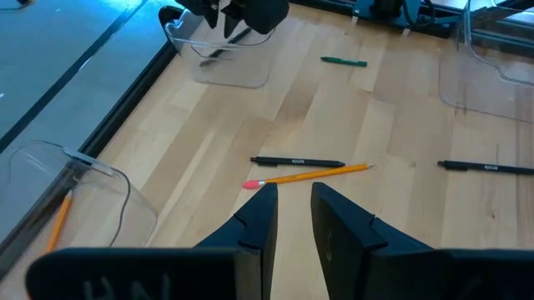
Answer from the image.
**Question:** How far must you still advance to be level with the orange pencil at [251, 184]?
(1) 5.6 in
(2) 10.5 in
(3) 19.3 in
(4) 3.1 in
**Answer:** 2

**Question:** Which way should the end effector shift to line up with the black pen at [459, 166], left or right?
(1) left
(2) right
**Answer:** 2

**Question:** Looking at the image, how far left or right of the fingertips is the orange pencil at [251, 184]?
(1) 1.5 in to the right
(2) 1.5 in to the left
**Answer:** 2

**Question:** Along the approach vector, what's the offset from the TCP to the black pen at [459, 166]?
(1) 5.4 in
(2) 11.0 in
(3) 2.6 in
**Answer:** 2

